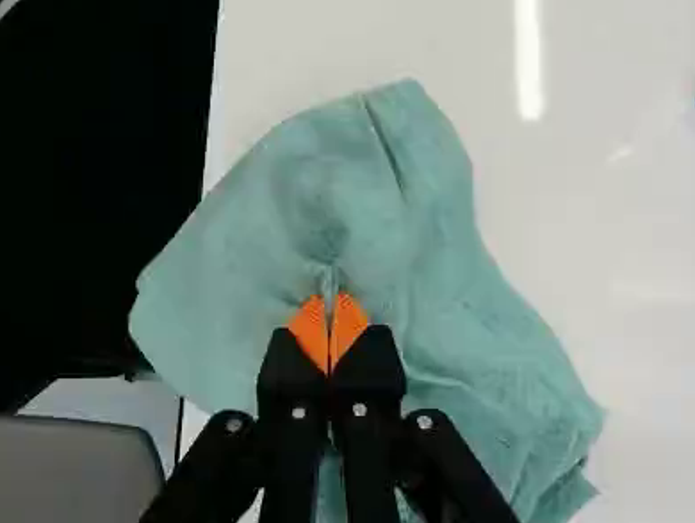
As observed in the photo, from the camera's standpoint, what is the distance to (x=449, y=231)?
21.6 centimetres

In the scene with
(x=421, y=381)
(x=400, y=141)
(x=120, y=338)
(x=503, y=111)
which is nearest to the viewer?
(x=421, y=381)

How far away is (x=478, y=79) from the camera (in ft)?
0.820

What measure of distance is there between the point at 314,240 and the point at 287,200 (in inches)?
0.94

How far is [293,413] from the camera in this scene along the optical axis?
0.418 feet

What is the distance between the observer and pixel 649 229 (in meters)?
0.244

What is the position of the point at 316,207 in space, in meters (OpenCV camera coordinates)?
(-0.015, -0.026, 0.202)

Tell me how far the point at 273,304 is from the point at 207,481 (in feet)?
0.303

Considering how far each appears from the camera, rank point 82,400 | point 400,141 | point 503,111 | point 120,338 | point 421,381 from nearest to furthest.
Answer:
1. point 421,381
2. point 400,141
3. point 503,111
4. point 120,338
5. point 82,400

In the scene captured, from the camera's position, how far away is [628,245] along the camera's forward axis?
241 millimetres

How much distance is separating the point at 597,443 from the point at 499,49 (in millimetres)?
223

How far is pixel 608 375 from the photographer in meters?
0.231

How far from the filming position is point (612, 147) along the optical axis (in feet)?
0.817

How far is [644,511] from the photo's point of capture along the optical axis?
22.3 centimetres

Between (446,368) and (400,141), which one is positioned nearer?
(446,368)

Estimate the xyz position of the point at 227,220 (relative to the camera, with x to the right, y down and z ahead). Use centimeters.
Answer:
(-5.8, -2.0, 20.2)

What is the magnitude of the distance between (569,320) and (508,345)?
0.054 meters

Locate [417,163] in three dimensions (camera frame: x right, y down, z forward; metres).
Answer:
(0.037, -0.051, 0.223)

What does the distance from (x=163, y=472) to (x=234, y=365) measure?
79 mm

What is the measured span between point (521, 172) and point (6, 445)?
30.4 centimetres

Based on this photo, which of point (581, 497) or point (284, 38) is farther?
point (284, 38)

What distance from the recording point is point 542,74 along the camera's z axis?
0.829ft

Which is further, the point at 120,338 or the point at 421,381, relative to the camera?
the point at 120,338
